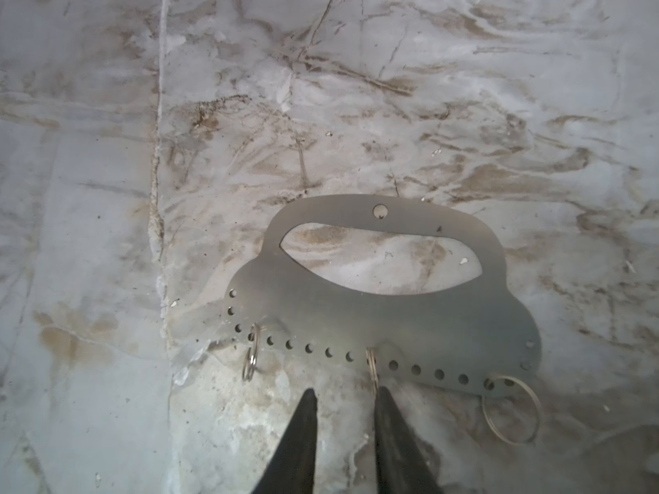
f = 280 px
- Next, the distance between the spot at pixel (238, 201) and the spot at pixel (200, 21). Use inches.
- approx 6.1 inches
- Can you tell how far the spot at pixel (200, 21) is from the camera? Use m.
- Looks like 0.221 meters.
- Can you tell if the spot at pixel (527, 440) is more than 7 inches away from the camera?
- No.
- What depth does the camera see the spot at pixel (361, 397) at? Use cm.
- Around 12.5 centimeters.
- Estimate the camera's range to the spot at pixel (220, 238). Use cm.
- The spot at pixel (220, 238) sits about 16.3 centimeters away.
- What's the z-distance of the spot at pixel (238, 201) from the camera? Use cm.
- The camera is 16.7 centimeters from the spot at pixel (238, 201).
